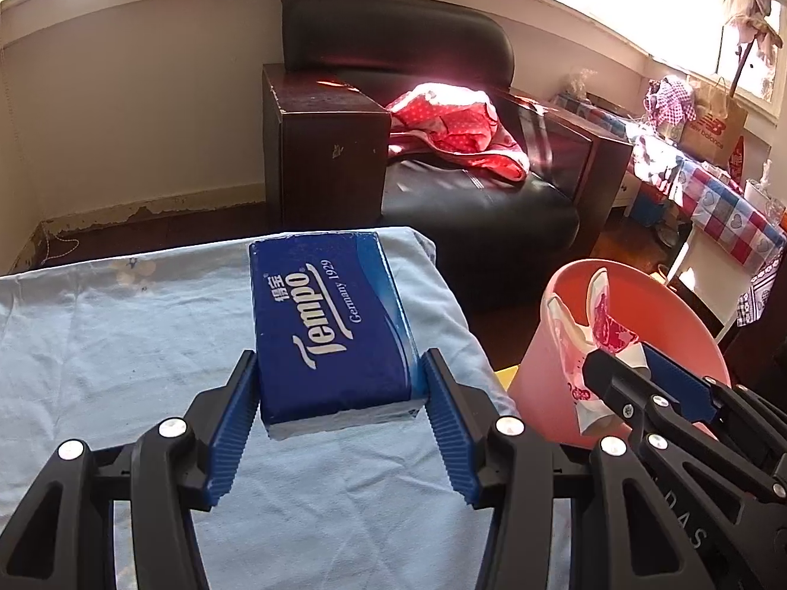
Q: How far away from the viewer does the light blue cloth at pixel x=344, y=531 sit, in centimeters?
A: The depth is 15.9 cm.
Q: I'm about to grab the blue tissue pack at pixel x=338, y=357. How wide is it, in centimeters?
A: Around 5.0 cm, I'd say.
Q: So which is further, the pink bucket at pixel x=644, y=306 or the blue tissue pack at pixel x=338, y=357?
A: The pink bucket, I'd say.
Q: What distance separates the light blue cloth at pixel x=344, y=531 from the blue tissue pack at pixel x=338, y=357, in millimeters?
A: Just about 126 mm.
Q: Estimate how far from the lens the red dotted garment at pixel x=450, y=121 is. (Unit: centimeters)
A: It's 86.0 cm away.
